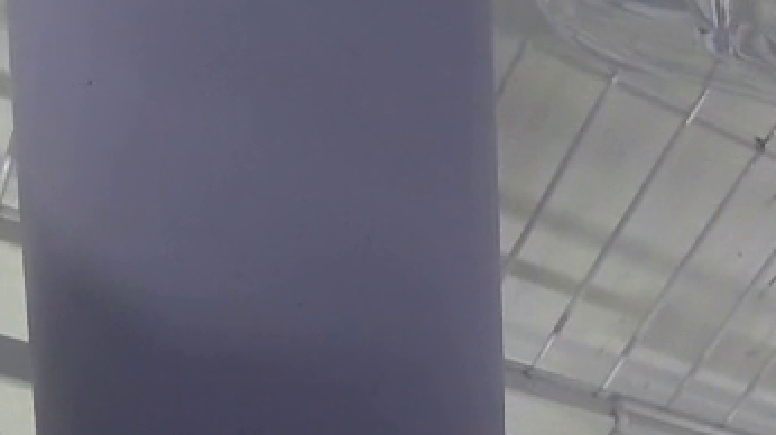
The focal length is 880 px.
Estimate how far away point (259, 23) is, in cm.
10.2
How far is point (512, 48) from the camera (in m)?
0.257
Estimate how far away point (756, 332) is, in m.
0.331
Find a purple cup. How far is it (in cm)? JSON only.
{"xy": [256, 236], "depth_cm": 10.3}
